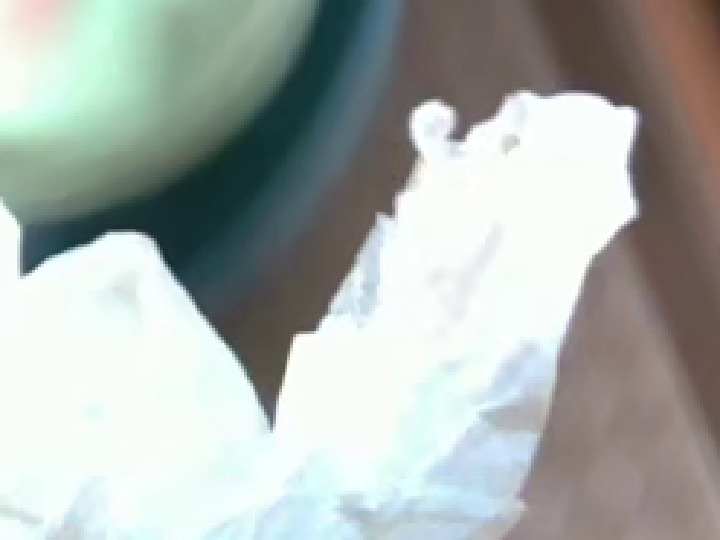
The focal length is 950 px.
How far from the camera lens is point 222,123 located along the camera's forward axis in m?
0.162

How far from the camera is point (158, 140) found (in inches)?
6.31

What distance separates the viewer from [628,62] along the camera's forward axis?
0.737 feet

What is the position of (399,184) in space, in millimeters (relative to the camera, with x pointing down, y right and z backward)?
(-19, 8, -211)

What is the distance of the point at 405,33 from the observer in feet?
0.719

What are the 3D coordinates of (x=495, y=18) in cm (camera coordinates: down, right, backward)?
(-5.7, 2.9, -22.3)

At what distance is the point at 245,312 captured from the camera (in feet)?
0.660

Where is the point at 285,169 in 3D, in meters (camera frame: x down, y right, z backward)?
(-0.017, -0.013, -0.159)

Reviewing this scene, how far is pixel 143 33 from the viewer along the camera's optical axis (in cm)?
16.5

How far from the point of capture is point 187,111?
16.1 cm

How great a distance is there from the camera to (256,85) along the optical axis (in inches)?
6.40

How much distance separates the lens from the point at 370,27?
165 mm
